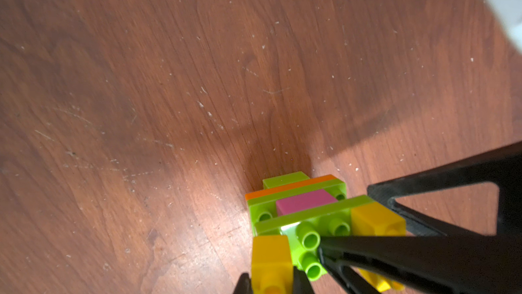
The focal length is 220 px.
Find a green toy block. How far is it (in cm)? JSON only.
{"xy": [270, 183], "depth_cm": 16.4}
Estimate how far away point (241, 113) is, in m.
0.159
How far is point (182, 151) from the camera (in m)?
0.155
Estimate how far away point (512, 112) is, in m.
0.223
